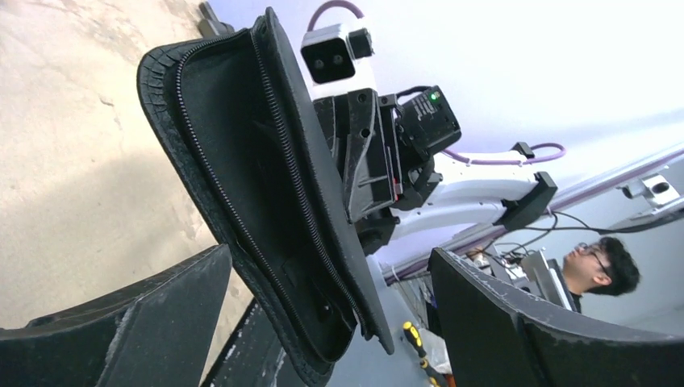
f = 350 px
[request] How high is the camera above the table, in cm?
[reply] 25.6
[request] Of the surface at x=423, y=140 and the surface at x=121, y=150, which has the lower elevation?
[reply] surface at x=121, y=150
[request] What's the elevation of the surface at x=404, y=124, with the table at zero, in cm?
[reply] 23.9
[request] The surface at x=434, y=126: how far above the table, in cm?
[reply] 26.5
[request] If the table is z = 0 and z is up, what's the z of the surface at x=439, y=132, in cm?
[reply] 26.7
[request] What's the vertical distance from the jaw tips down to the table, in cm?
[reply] 19.7
